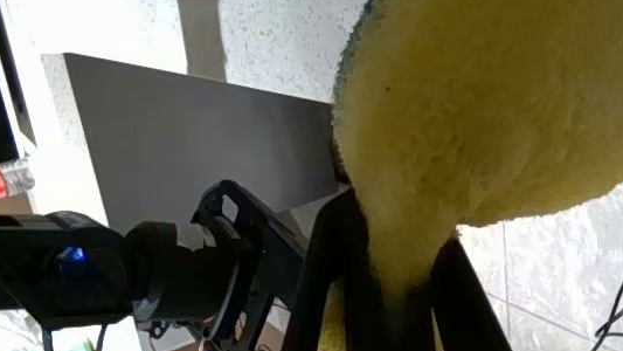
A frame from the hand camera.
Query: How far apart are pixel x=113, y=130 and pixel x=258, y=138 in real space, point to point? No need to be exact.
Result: 0.3 metres
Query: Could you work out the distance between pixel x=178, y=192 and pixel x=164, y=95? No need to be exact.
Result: 0.2 metres
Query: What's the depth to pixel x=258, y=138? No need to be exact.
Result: 1.5 metres
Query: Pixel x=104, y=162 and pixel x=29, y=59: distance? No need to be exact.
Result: 0.2 metres
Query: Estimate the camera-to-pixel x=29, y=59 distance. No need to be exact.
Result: 1.3 metres
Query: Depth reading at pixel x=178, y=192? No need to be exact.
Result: 1.4 metres
